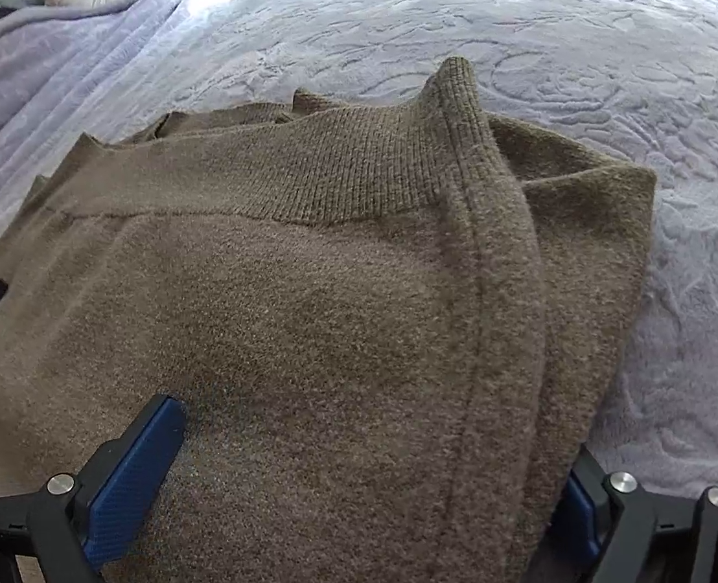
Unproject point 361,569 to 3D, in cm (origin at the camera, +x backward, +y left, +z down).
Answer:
(-6.6, -0.1, 5.5)

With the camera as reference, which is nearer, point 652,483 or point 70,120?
point 652,483

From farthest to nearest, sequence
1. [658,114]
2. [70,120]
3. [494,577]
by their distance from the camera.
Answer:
[70,120]
[658,114]
[494,577]

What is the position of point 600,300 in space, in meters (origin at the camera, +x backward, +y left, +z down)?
(-0.088, -0.061, 0.002)

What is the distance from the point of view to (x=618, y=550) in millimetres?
46

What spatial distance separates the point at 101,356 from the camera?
0.397 ft

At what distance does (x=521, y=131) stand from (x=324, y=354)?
10.9 centimetres

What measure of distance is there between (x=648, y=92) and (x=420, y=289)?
0.155 meters

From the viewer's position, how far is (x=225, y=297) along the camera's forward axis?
0.117 m

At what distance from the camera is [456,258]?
10.2 cm

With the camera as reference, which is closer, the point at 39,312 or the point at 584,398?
the point at 584,398

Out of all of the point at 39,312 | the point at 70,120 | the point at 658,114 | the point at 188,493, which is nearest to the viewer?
the point at 188,493

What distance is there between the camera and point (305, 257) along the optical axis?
0.118m

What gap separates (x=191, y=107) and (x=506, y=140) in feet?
0.808

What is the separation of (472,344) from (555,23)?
0.234 metres

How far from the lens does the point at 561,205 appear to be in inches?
4.24

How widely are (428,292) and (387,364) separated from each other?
21 millimetres

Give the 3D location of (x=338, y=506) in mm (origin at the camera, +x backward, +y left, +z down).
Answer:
(-74, 4, 44)

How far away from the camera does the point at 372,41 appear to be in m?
0.240

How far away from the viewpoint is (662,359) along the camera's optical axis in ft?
0.268

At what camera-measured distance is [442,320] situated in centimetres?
9.3

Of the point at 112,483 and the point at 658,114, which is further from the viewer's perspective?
the point at 658,114

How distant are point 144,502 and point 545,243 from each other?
124 millimetres
